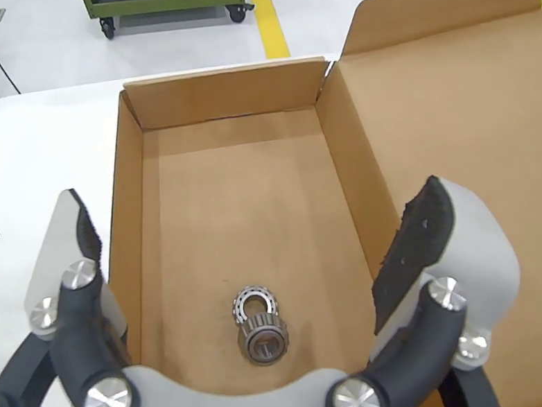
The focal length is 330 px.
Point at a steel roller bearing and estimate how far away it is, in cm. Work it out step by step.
Position in the image: (263, 335)
Endpoints: (246, 287), (272, 363)
Apparent size = sqrt((272 - 246)^2 + (363 - 287)^2) = 80 px
Real size ≈ 5.7 cm
Depth = focal length * real size / apparent size = 330 * 5.7 / 80 = 23.5 cm
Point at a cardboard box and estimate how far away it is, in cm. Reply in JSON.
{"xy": [278, 175], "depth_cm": 33.3}
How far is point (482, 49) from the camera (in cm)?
28.2
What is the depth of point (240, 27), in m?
1.410
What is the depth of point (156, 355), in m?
0.259
